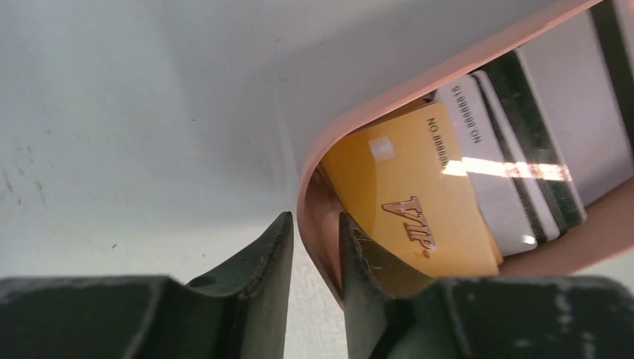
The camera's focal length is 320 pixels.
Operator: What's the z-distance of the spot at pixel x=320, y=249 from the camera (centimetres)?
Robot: 13.6 centimetres
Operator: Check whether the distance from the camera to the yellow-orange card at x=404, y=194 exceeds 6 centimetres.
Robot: Yes
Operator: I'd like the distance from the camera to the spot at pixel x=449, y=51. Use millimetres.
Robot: 148 millimetres
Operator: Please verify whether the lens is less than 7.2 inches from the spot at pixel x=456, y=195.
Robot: Yes
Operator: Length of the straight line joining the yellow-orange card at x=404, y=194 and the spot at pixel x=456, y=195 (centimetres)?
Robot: 2.2 centimetres
